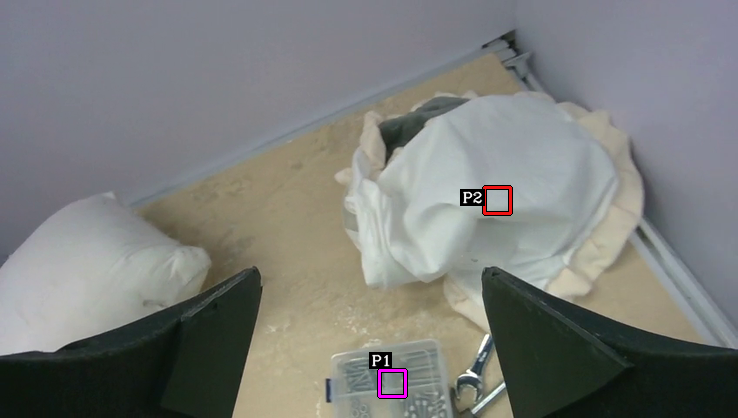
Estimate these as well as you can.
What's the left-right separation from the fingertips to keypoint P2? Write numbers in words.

Right by five inches

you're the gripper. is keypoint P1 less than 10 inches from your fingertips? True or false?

False

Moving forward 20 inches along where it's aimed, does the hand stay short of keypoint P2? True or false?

False

